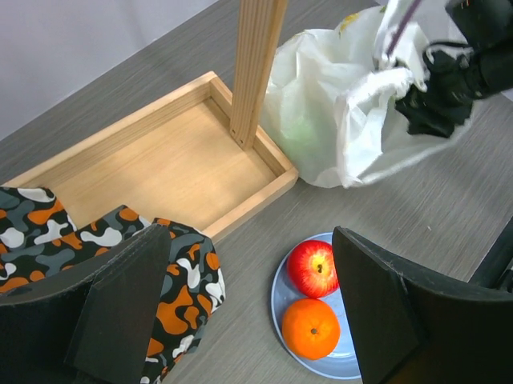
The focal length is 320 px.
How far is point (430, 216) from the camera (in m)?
0.53
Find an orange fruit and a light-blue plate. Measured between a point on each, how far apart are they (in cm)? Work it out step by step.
Orange fruit: at (310, 327), depth: about 38.8 cm
Light-blue plate: at (339, 366), depth: about 43.1 cm
Gap in the image plane: about 8.7 cm
Depth gap = 43.1 - 38.8 = 4.3 cm
Straight-line distance = sqrt(gap in the image plane^2 + depth gap^2) = sqrt(8.7^2 + 4.3^2) = 9.7 cm
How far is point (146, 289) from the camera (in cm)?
11.5
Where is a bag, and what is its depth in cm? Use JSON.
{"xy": [351, 107], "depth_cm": 34.0}
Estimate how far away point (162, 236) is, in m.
0.14
